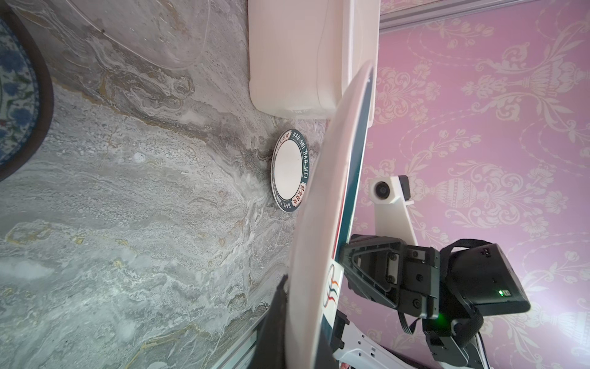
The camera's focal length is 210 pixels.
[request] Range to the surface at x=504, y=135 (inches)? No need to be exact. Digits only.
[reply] 22
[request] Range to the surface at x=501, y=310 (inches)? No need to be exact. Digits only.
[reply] 9
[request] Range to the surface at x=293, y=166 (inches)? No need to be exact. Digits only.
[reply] 20
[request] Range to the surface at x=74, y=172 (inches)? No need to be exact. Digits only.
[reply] 7
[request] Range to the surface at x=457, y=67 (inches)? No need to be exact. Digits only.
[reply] 23
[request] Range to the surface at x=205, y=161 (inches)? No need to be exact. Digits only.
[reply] 12
